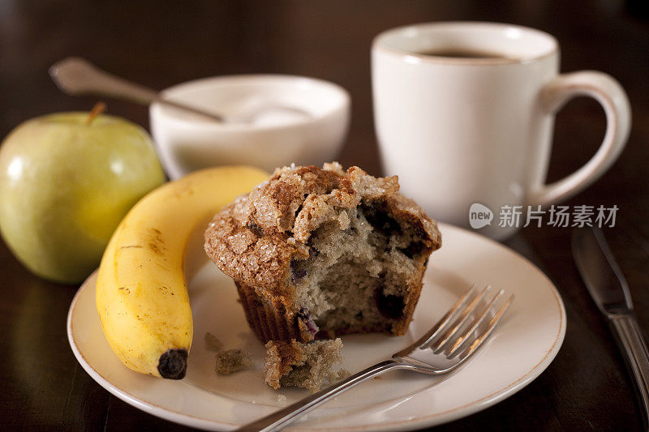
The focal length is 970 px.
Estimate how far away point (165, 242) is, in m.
0.387
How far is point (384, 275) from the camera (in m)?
0.385
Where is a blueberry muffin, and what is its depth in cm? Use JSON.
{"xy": [324, 254], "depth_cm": 36.8}
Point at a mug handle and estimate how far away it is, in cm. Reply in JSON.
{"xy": [611, 137], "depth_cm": 43.6}
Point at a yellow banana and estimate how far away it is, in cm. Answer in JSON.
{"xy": [160, 270], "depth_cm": 36.6}
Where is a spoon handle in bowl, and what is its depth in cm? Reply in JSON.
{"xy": [108, 86], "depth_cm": 50.0}
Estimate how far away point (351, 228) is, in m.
0.371
